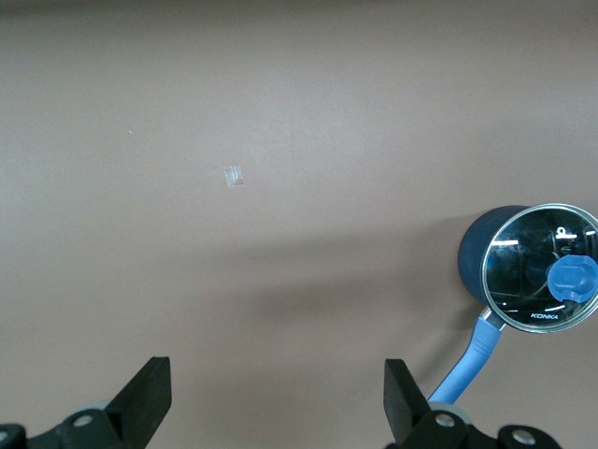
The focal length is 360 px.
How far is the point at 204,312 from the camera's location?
55.0 centimetres

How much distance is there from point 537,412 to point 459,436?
0.63 metres

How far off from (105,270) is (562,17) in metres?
0.75

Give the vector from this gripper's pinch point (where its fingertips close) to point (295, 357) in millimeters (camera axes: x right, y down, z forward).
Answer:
(1, 138, 396)

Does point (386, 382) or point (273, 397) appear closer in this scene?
point (386, 382)

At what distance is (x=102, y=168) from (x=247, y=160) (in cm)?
21.2

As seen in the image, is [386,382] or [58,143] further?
[58,143]

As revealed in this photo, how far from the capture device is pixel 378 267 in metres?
0.55

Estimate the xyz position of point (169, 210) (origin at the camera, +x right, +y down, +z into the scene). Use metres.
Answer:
(-0.195, -0.026, 0.531)

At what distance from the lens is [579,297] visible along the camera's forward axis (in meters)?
0.42

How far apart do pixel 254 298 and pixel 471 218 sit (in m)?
0.35

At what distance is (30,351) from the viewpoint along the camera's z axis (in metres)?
0.56

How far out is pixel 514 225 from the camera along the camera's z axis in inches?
17.88

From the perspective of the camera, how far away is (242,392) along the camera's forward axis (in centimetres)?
56.7

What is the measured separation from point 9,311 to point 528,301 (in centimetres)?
74.5

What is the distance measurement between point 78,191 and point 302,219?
1.083 ft

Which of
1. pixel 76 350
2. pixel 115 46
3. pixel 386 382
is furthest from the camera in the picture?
pixel 76 350

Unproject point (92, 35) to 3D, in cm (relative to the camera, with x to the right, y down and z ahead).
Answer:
(-29.3, -27.0, 50.1)

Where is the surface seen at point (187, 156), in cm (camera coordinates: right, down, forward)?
(-16.5, -10.4, 52.2)

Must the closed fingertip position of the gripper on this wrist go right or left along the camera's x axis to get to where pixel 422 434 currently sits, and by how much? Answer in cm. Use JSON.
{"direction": "right", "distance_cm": 4.4}

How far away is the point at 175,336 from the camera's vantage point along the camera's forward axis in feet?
1.82

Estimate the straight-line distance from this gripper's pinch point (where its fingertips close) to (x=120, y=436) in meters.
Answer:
0.08

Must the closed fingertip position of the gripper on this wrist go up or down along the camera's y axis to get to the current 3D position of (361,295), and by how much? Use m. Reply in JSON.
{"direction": "down", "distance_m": 0.039}

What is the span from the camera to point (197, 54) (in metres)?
0.51

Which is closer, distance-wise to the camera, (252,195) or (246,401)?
(252,195)

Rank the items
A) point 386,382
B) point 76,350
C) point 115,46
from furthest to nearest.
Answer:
point 76,350 > point 115,46 > point 386,382

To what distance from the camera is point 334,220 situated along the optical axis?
0.54 meters
